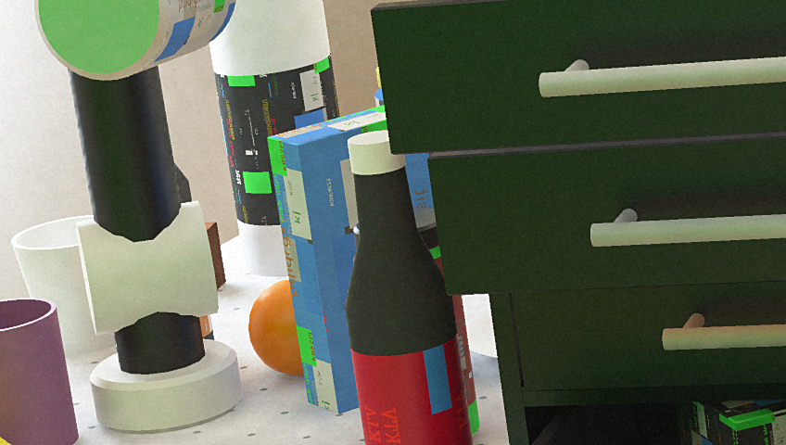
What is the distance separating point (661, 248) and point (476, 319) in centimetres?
60.0

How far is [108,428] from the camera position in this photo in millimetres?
2051

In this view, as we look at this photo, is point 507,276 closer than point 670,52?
No

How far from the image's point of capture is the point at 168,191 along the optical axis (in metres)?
2.02

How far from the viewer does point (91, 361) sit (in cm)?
221.0

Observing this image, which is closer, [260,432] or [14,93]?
[260,432]

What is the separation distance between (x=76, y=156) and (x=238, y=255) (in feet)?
1.70

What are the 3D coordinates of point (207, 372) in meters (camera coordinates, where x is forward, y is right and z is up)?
(2.030, -0.120, -0.096)

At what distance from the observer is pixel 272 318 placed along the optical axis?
2.08 metres

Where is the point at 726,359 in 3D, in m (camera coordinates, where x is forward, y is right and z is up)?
(1.643, 0.174, -0.071)

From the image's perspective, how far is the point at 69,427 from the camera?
2029 millimetres

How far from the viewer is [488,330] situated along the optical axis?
2105mm

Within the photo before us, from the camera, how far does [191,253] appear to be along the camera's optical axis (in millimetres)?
2015

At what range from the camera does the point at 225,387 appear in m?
2.04

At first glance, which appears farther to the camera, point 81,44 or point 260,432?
point 260,432

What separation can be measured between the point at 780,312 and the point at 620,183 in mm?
150

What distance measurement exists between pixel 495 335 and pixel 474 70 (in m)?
0.25
